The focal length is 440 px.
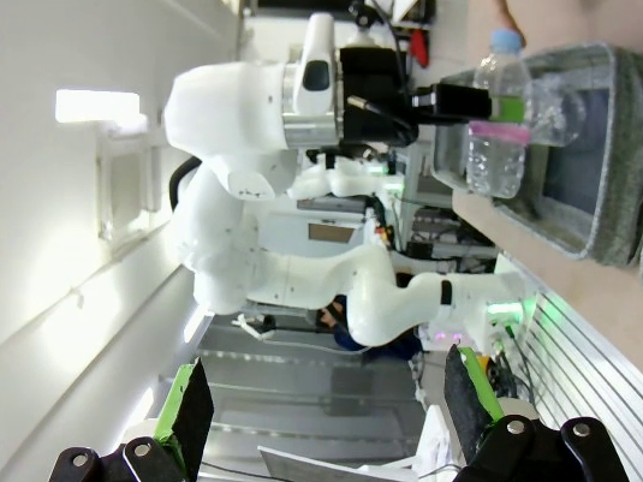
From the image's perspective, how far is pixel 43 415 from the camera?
1.991 meters

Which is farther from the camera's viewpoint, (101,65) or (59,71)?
(101,65)

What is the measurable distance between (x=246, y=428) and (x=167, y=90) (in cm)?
321.6

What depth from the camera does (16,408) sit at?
68.50 inches

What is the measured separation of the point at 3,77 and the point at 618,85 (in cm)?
220.6

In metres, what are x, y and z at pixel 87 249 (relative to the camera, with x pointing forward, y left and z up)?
(2.524, 1.486, -0.049)

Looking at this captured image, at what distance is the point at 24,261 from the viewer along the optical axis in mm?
1880

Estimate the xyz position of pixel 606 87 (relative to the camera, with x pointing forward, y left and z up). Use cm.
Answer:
(42.1, -33.7, 18.3)

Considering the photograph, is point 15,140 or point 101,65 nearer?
point 15,140

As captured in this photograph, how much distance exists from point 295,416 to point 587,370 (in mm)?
3879

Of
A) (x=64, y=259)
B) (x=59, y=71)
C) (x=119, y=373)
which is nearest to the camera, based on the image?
(x=59, y=71)

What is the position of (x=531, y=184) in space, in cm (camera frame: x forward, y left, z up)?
(61.0, -31.8, 8.6)

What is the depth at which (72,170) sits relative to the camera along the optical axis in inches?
90.06

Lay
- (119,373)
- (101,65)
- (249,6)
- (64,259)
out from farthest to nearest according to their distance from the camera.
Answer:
(249,6), (119,373), (101,65), (64,259)

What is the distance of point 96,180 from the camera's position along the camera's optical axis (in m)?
2.579

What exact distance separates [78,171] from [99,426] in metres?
1.794

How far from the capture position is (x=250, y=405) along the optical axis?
4158 millimetres

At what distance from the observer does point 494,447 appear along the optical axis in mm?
89

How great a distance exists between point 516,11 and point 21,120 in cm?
211.2

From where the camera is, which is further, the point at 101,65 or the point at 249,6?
the point at 249,6

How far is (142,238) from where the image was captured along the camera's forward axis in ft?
11.242

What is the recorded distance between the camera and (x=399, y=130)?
38.6cm

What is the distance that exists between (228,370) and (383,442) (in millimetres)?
1811
